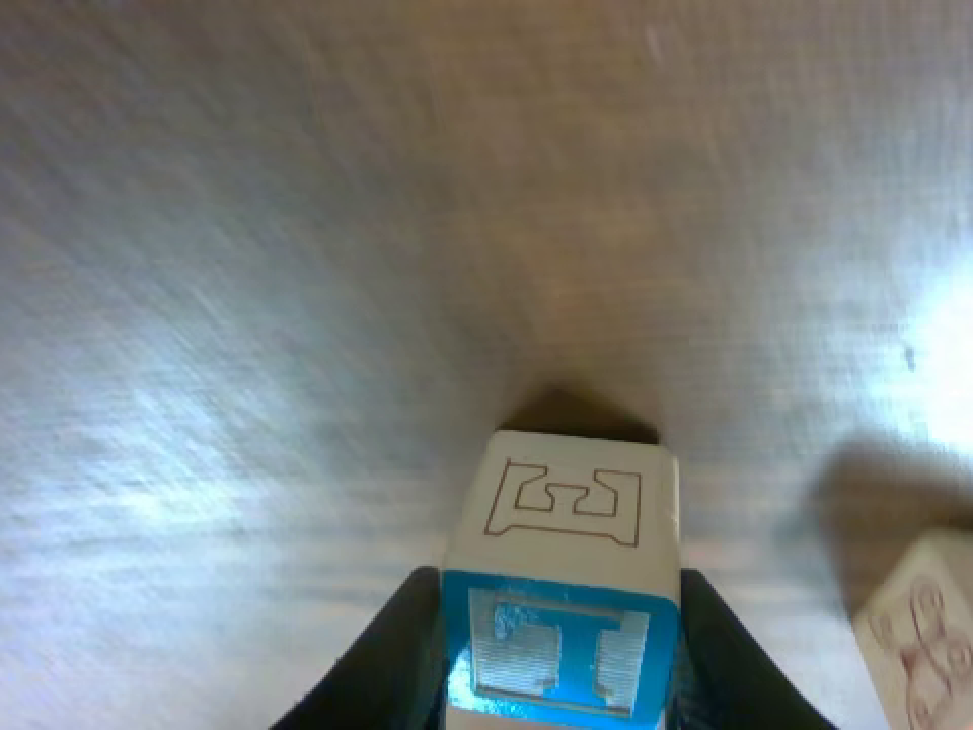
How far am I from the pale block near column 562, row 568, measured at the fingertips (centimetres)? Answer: 1.7
